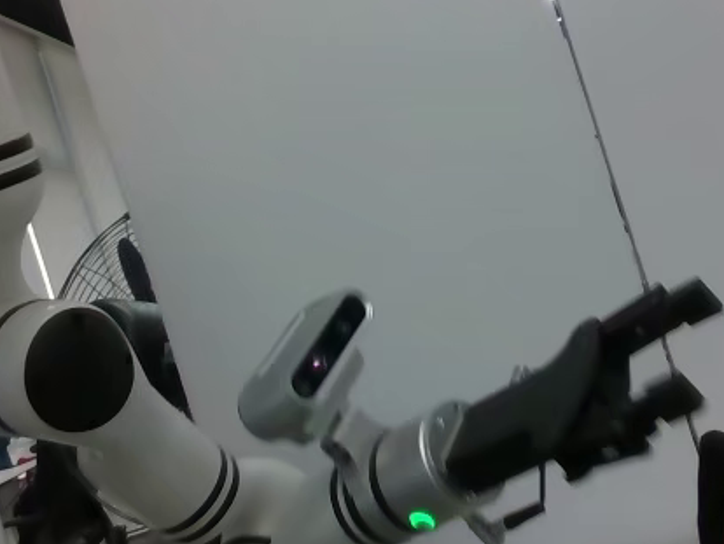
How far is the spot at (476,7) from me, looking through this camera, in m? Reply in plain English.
The spot at (476,7) has a depth from the camera of 0.853 m.
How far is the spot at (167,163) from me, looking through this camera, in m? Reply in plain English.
The spot at (167,163) has a depth from the camera of 0.932 m.
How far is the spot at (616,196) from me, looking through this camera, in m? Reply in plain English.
The spot at (616,196) has a depth from the camera of 0.845 m.
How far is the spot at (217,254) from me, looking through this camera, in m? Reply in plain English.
The spot at (217,254) has a depth from the camera of 0.926 m.
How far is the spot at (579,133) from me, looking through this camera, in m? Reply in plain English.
The spot at (579,133) has a depth from the camera of 0.844 m.
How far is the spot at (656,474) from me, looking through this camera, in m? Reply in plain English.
The spot at (656,474) has a depth from the camera of 0.856 m.
